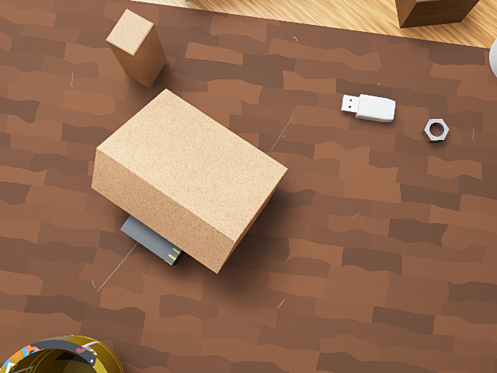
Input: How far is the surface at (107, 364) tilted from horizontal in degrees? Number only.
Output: 89
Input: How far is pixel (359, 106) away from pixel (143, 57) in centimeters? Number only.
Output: 16.0
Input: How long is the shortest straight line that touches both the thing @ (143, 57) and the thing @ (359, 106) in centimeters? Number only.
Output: 13.7
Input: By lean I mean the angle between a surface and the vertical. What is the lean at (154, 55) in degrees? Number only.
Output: 0
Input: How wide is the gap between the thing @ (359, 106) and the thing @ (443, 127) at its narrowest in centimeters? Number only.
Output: 2.4
